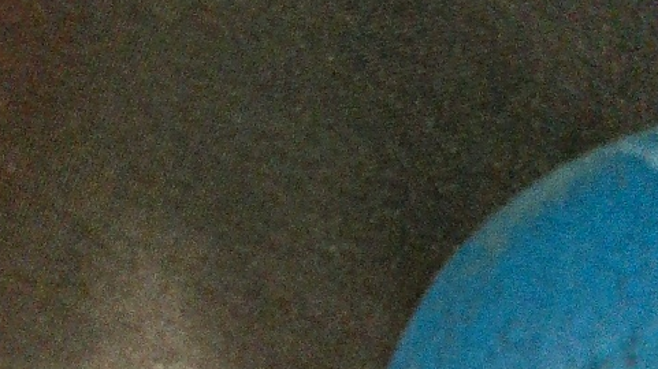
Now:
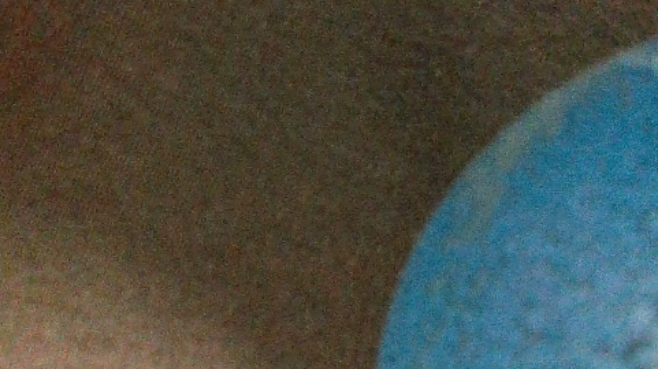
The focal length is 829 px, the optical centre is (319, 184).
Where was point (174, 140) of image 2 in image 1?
[136, 288]
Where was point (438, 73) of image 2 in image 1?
[417, 213]
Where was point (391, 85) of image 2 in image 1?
[367, 226]
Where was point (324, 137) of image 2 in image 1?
[297, 282]
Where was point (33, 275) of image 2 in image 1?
out of view
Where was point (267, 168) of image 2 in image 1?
[236, 317]
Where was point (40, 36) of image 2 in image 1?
out of view
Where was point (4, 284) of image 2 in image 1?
out of view
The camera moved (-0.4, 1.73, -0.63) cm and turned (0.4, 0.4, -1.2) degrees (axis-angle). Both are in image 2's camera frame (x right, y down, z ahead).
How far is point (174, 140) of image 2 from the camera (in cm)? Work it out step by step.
In image 1: (136, 288)
Lens distortion: small
With the camera's turn undone = (136, 288) rotated by (-0.4, -0.4, 1.2) degrees = (128, 290)
Shift in y = 290 - 140 = 150 px
Pixels from centre = 290 - 184 = 106 px
Depth = (focal length · move down - pixels from centre · move ahead) / shift = (829 · 1.73 - 106 · (-0.63)) / 150 = (1434.17 - (-66.78)) / 150 = 1500.95 / 150 = 10.0 cm
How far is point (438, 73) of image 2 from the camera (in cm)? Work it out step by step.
In image 1: (417, 213)
Lens distortion: small
With the camera's turn undone = (417, 213) rotated by (-0.4, -0.4, 1.2) degrees = (410, 221)
Shift in y = 221 - 73 = 148 px
Pixels from centre = 221 - 184 = 37 px
Depth = (focal length · move down - pixels from centre · move ahead) / shift = (829 · 1.73 - 37 · (-0.63)) / 148 = (1434.17 - (-23.31)) / 148 = 1457.48 / 148 = 9.8 cm
